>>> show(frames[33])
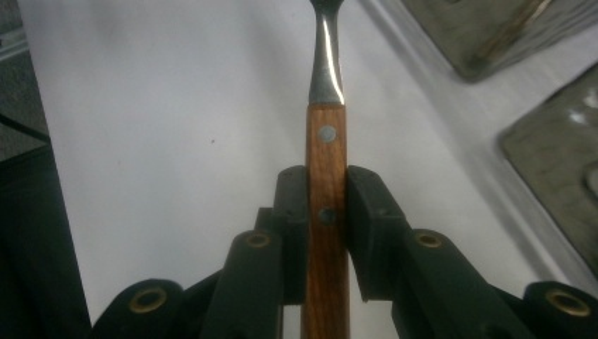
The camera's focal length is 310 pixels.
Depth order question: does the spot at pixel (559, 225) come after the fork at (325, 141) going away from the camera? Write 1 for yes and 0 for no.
1
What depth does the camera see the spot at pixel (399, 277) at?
approx. 69 mm
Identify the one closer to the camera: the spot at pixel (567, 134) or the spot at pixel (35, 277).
the spot at pixel (567, 134)
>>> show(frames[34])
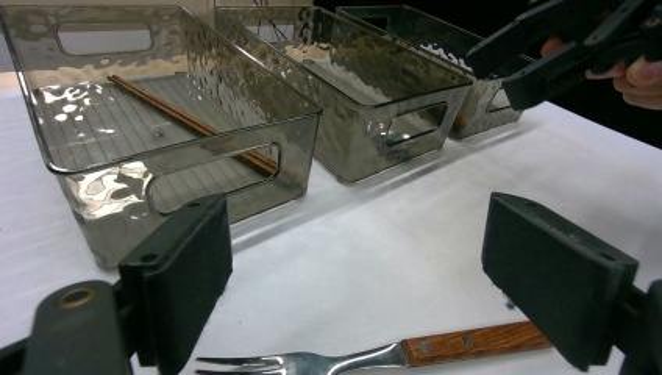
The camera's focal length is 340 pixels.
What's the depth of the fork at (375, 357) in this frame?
approx. 182 mm
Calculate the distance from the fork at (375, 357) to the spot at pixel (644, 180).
approx. 423 mm
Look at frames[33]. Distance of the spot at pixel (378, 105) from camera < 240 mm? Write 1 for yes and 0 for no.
1
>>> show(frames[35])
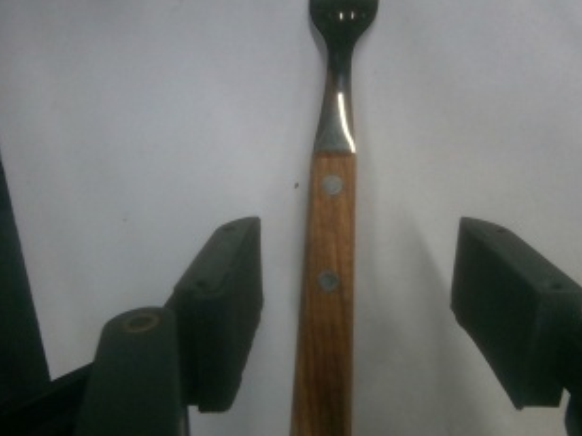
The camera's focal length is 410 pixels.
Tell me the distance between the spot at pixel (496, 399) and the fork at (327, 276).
approx. 58 mm
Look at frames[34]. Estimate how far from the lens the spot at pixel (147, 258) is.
approx. 65 mm
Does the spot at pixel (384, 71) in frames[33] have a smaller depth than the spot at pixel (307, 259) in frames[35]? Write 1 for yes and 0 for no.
0
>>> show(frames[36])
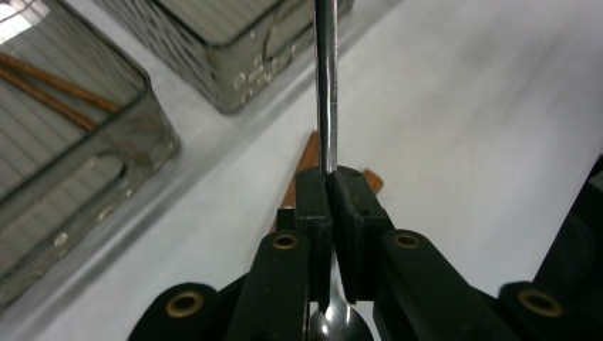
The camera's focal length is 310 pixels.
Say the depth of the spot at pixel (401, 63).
approx. 254 mm
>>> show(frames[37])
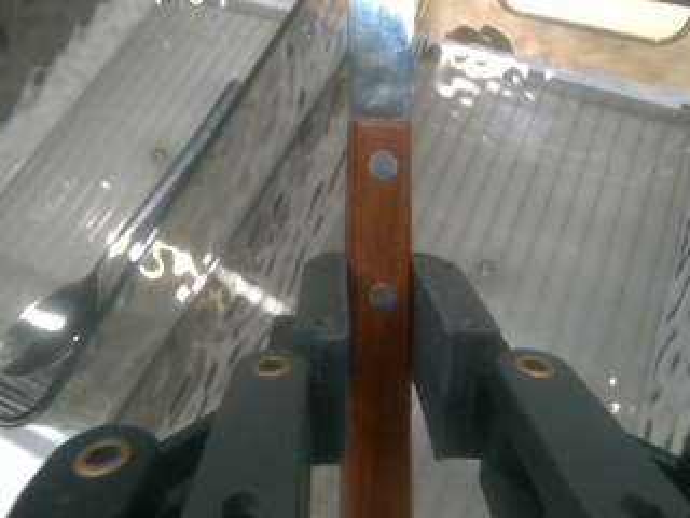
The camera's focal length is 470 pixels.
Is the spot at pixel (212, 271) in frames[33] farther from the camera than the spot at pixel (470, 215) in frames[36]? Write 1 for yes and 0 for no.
0
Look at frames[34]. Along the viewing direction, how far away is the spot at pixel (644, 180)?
approx. 400 mm
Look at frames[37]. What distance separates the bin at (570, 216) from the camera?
approx. 223 mm
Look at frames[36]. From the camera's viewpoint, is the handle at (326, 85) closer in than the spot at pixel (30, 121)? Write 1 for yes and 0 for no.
1
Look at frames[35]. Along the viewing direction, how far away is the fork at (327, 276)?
approx. 111 mm
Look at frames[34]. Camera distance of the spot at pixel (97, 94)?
approx. 341 mm
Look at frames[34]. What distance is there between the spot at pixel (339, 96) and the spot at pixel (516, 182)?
approx. 214 mm
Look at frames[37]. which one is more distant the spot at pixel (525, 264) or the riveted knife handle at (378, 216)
the spot at pixel (525, 264)
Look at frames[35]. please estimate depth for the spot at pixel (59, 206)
approx. 139 mm
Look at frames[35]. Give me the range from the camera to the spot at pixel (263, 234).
approx. 128 mm
